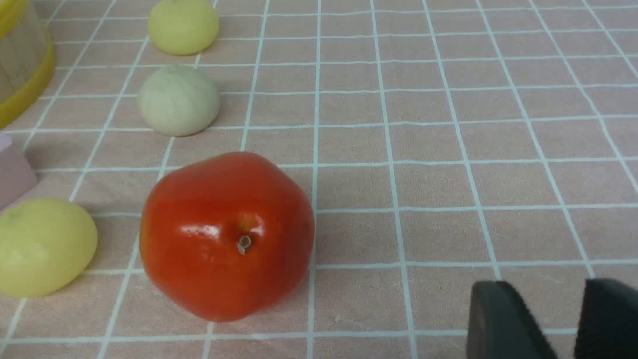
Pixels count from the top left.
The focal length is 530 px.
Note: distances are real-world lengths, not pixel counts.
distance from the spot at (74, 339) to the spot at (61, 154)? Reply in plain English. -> Roughly 14.5 cm in a straight line.
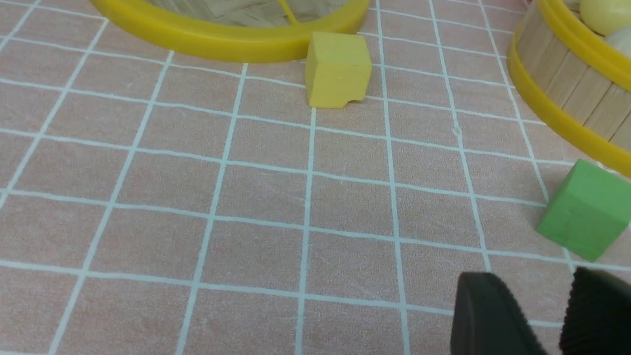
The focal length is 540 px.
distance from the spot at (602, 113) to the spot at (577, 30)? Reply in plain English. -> Roughly 5.9 cm in a straight line.
